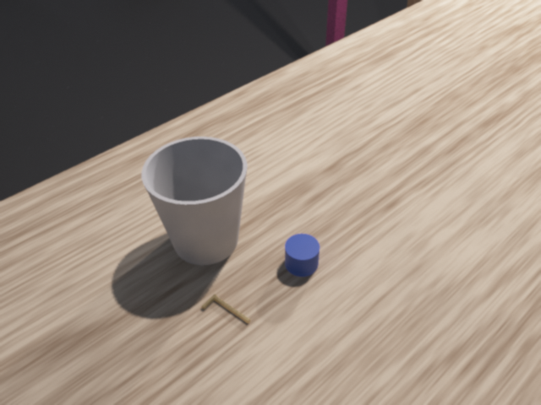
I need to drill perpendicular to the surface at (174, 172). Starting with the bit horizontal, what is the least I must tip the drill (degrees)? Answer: 9
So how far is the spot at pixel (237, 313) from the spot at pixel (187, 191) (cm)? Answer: 11.5
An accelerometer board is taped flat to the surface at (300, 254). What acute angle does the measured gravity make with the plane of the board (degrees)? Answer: 89
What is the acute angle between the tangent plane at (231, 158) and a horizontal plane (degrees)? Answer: 81
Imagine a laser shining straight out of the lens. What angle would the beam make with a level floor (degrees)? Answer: 44
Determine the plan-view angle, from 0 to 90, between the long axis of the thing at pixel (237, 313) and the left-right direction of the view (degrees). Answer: 38
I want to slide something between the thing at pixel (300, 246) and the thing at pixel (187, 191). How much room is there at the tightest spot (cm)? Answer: 4.0
